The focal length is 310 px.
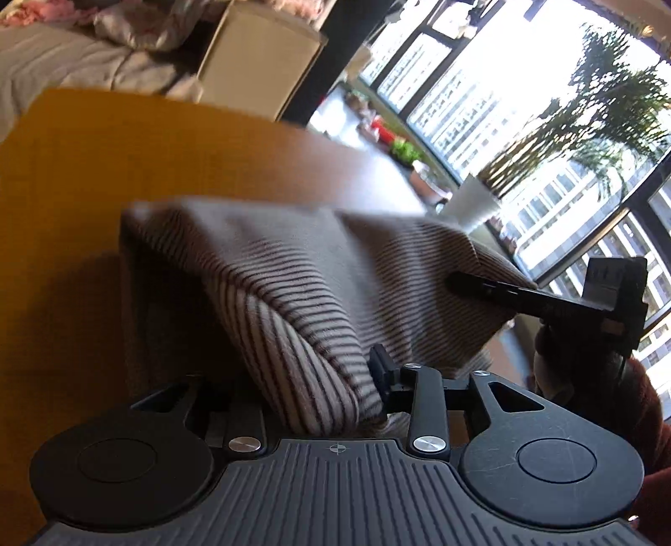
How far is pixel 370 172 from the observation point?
1.519 feet

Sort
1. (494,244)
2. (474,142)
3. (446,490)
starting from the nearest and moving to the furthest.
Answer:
(446,490), (494,244), (474,142)

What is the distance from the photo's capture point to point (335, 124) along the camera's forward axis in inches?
85.74

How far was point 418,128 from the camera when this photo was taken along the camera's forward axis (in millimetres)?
2667

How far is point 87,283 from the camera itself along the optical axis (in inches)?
5.73

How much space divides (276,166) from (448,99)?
2.744 metres

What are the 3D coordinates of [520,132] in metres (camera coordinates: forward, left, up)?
(1.873, -1.384, 1.086)

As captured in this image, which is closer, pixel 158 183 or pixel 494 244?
pixel 158 183

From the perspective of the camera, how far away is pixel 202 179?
25.3 cm

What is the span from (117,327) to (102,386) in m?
0.036

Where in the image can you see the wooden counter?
[105, 168]

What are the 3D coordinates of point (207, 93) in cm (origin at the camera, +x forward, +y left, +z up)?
(55.8, 27.9, 39.8)

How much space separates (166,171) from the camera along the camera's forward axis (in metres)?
0.235

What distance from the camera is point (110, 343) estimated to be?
0.451ft

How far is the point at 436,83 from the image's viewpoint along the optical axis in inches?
95.78

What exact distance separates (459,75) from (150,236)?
3.013 meters

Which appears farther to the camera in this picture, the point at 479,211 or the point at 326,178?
the point at 479,211

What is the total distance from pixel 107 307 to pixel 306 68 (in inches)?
25.95
